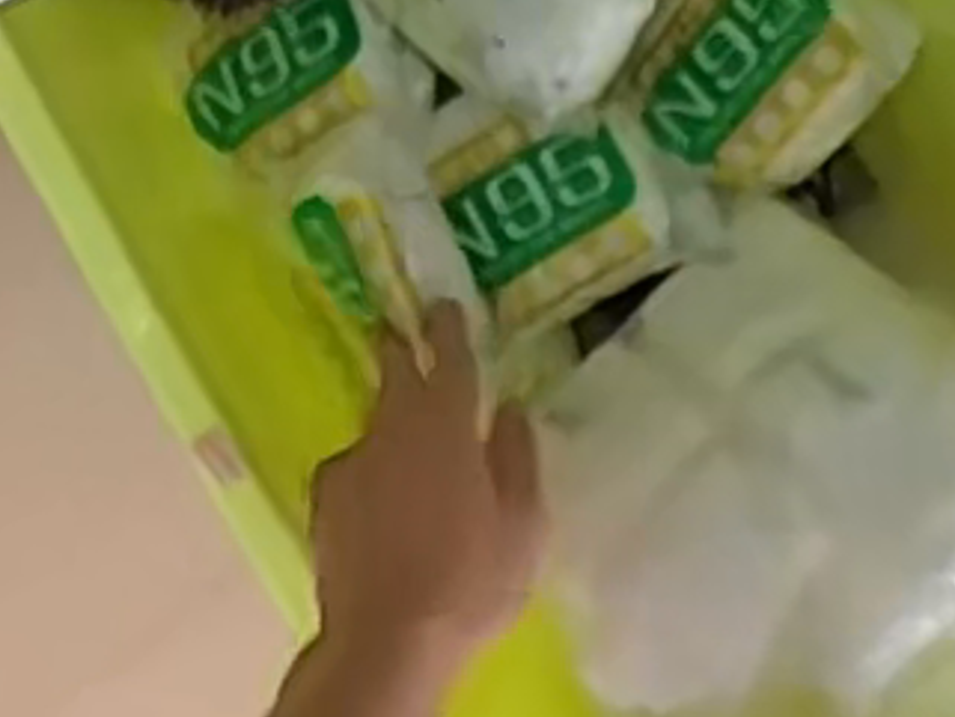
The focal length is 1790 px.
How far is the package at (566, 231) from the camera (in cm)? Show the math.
Edges: (444, 214), (671, 214)
Actual span: about 10.5 cm
Span in pixels = 671 - 444 = 227 px
Distance = focal length * actual span / span in pixels = 1790 * 10.5 / 227 = 82.8 cm
